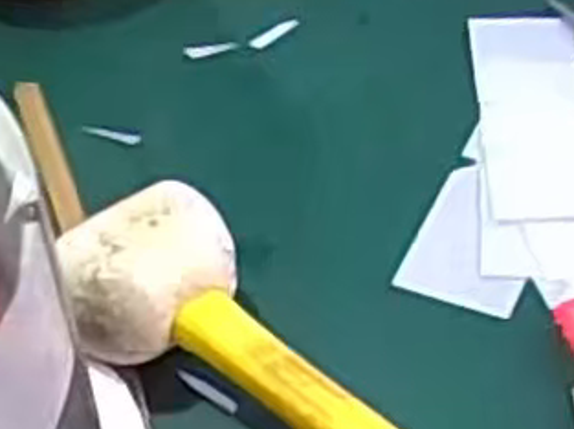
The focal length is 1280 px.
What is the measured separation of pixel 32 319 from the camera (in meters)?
0.287

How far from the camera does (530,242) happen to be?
47.1 centimetres

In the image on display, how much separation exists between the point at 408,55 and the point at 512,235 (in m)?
0.111

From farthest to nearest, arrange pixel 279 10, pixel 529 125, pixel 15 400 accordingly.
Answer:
pixel 279 10, pixel 529 125, pixel 15 400

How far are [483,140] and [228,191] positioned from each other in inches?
4.07

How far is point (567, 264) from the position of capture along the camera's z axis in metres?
0.461

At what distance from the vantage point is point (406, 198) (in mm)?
495

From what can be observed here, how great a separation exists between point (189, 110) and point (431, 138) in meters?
0.104

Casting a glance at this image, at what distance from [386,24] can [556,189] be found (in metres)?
0.123

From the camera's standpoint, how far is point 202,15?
1.910ft

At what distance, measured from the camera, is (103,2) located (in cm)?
59.0

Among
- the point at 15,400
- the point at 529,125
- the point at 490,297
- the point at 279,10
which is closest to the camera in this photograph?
the point at 15,400

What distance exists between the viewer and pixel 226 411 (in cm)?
42.6

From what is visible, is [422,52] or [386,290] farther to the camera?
[422,52]

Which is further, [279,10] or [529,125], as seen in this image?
[279,10]

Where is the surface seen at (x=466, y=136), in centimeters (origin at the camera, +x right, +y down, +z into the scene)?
(7.2, -3.1, 51.4)

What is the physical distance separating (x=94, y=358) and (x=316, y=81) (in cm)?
18.2

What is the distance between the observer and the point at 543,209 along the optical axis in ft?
1.579

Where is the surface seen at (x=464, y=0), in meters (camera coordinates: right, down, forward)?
(0.078, -0.094, 0.568)

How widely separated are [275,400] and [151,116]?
7.31 inches

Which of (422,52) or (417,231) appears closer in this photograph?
(417,231)

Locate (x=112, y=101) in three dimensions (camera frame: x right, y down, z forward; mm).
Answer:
(-73, -47, 543)

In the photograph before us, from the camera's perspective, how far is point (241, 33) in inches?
22.54
